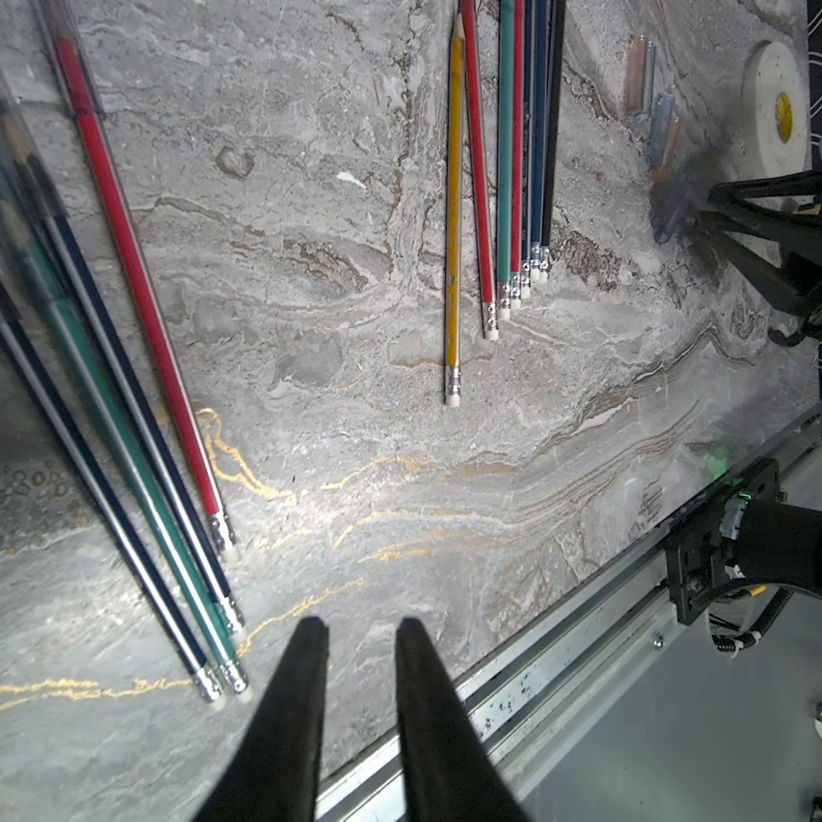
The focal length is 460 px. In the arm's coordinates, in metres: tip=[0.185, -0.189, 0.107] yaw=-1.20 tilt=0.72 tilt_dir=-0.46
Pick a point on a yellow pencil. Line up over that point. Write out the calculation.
Yellow pencil: pixel (459, 35)
Going straight down, the gripper lands at: (231, 529)
Error right in the image ≈ 0.113 m
Error up in the image ≈ 0.213 m
Image right, in the arm's axes = (cos(yaw), sin(yaw)) = (cos(-1.20), sin(-1.20)) = (0.362, -0.932)
Image up, in the arm's axes = (-sin(yaw), cos(yaw)) = (0.932, 0.362)
Move = error right × image right + error up × image up = 0.113 × (0.362, -0.932) + 0.213 × (0.932, 0.362) = (0.239, -0.028) m
New position = tip + move = (0.185, -0.189) + (0.239, -0.028) = (0.424, -0.217) m
Length of the move = √(0.239² + (-0.028)²) = 0.241 m
Already lined up (within 0.02 m)? 0.241 ≥ 0.02, so no
